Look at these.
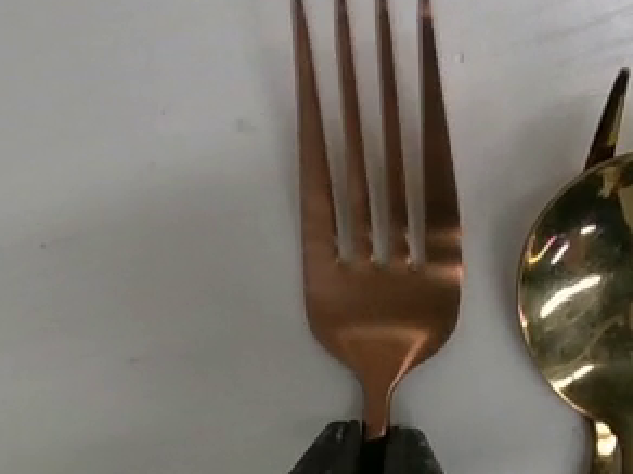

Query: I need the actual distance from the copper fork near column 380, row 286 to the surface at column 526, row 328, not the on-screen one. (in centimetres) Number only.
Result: 2.4
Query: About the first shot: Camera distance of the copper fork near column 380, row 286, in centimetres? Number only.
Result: 13.9
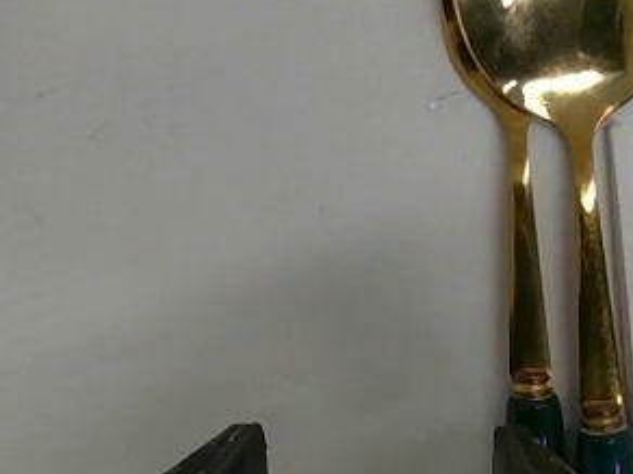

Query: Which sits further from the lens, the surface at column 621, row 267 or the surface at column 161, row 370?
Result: surface at column 161, row 370
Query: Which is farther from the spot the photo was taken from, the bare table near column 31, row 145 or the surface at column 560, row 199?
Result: bare table near column 31, row 145
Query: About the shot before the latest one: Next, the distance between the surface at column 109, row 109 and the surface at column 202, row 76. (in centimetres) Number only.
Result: 1.7
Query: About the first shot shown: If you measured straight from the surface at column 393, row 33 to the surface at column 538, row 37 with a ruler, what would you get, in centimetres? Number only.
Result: 2.2
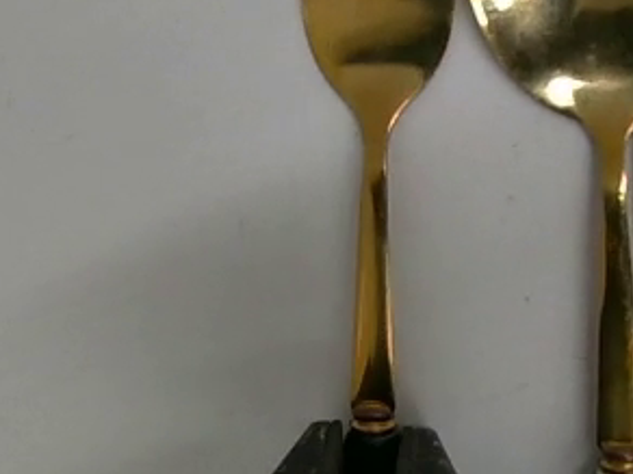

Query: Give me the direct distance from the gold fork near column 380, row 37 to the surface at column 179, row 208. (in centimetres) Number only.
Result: 4.5
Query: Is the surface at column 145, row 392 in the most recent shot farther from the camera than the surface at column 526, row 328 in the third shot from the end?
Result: Yes.
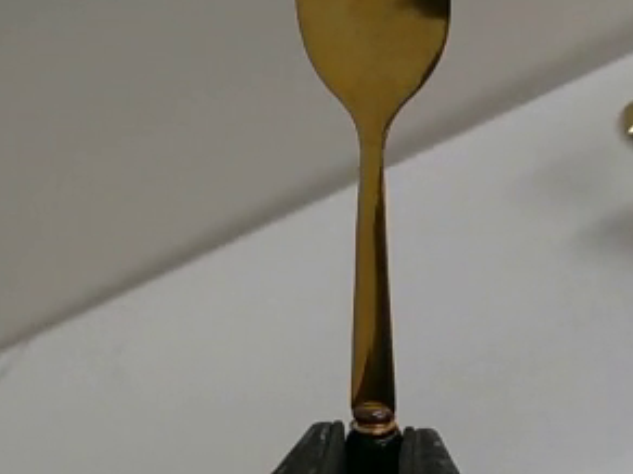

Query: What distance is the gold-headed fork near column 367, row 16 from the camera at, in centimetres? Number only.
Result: 13.4
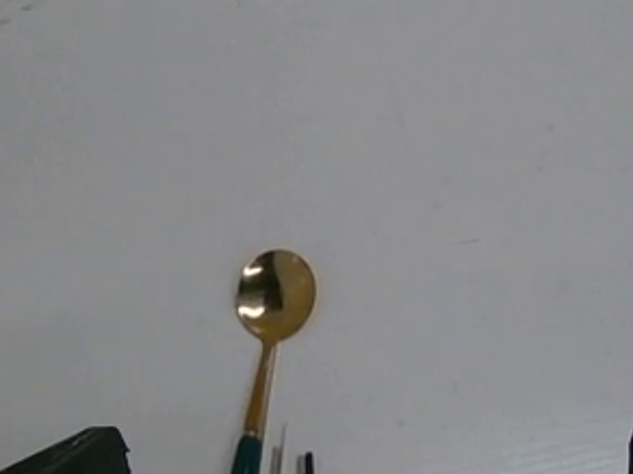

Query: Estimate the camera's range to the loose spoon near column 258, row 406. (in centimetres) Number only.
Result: 41.4
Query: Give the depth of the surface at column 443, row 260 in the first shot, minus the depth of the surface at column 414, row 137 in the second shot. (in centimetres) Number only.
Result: -2.5
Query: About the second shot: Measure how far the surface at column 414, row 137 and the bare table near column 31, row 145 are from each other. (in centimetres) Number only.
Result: 7.9
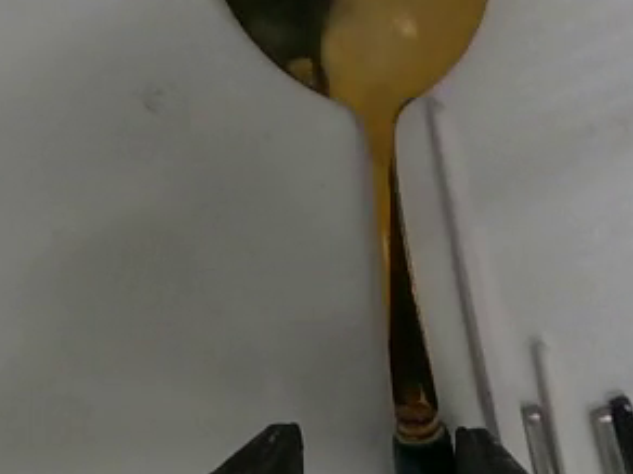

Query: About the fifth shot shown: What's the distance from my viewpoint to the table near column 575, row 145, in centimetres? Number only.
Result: 50.1
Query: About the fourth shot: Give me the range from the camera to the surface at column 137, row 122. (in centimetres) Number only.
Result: 58.2
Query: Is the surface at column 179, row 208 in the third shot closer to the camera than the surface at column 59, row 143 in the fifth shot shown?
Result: Yes.
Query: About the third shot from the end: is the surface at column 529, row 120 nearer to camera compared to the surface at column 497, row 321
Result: No.
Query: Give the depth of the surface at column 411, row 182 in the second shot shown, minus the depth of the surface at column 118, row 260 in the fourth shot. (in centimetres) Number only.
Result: -48.8
